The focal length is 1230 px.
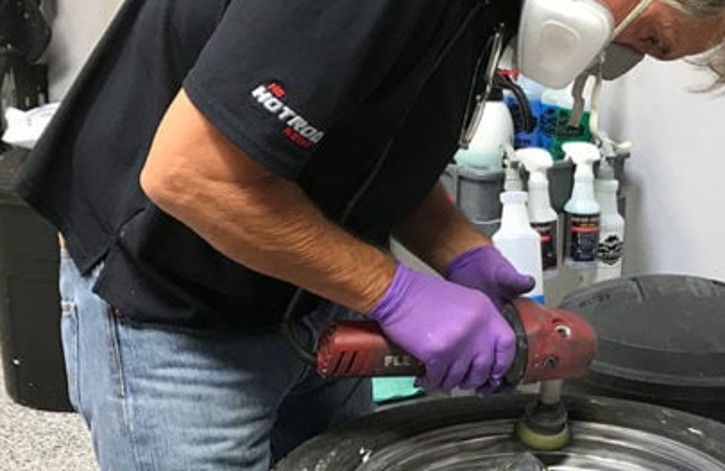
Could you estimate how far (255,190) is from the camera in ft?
3.51

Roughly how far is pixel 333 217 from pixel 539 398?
0.28m

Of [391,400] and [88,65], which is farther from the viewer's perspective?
[391,400]

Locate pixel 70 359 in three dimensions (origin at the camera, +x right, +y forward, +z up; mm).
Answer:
(-323, 1387, -138)

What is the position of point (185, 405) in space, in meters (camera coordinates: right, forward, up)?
(-0.18, 1.26, -0.17)

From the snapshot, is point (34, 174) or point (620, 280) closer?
point (34, 174)

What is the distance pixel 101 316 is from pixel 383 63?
442 millimetres

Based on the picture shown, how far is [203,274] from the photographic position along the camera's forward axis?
1219 millimetres

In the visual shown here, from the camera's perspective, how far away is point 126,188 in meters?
1.24

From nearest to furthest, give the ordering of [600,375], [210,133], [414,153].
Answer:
1. [210,133]
2. [414,153]
3. [600,375]

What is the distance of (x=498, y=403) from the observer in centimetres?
130

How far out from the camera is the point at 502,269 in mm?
1367

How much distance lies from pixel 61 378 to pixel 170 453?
1808mm

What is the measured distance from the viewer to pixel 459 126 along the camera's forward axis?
1.25m

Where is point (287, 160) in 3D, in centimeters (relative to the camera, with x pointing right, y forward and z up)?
(-6, 102, 6)

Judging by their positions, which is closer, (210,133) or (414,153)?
(210,133)

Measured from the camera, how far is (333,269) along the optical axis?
1.12 metres

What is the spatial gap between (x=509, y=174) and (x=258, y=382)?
0.92 m

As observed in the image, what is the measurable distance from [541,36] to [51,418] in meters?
2.15

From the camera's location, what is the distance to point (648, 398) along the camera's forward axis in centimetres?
175

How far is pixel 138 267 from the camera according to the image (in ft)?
4.06

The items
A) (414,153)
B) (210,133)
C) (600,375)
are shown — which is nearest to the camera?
(210,133)

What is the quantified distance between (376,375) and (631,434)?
276 mm
